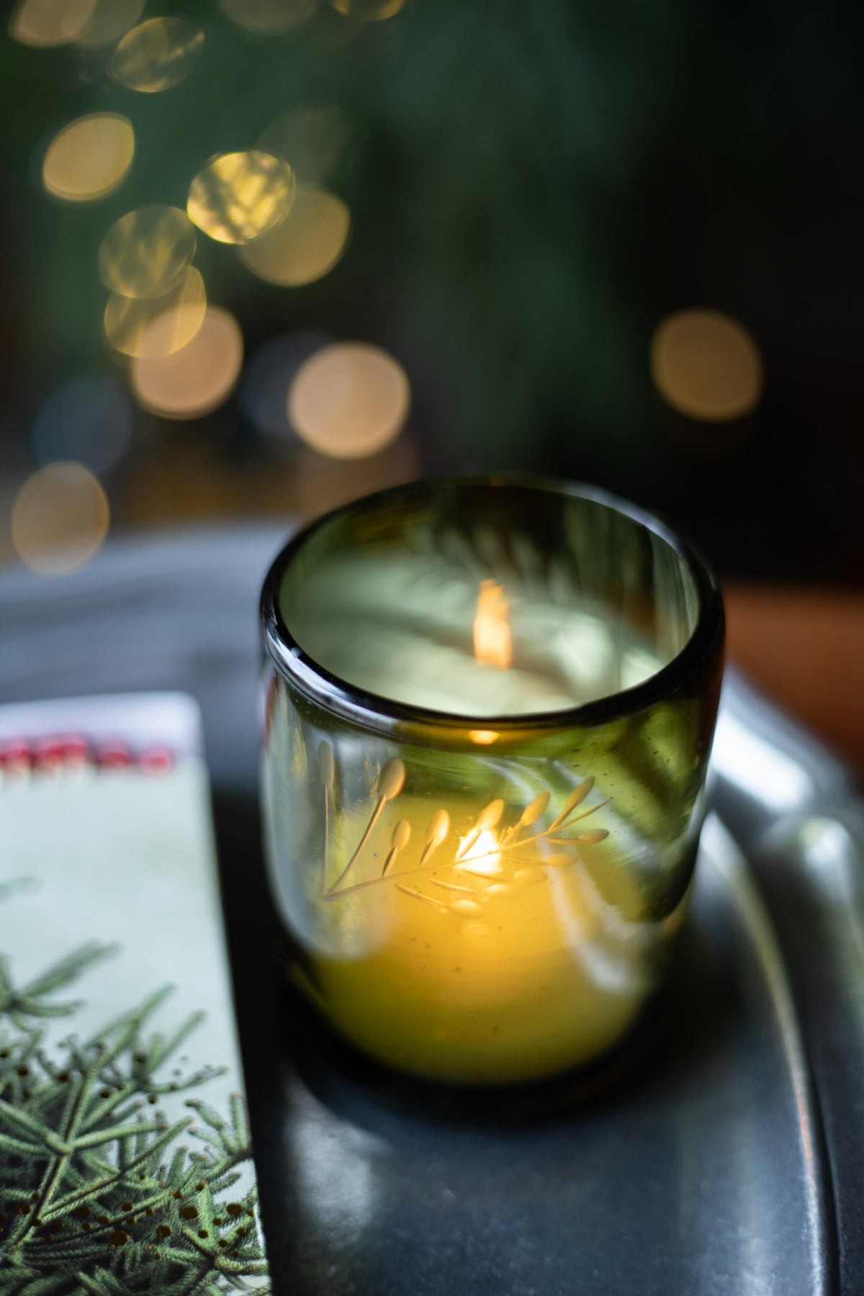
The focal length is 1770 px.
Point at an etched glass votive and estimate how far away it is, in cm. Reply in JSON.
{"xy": [484, 770], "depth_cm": 29.3}
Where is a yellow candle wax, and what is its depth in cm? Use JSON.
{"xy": [478, 939], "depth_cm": 30.7}
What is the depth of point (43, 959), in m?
0.348
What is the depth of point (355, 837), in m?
0.306
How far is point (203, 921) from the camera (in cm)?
35.8
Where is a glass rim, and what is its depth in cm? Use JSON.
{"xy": [517, 722], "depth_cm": 28.9}
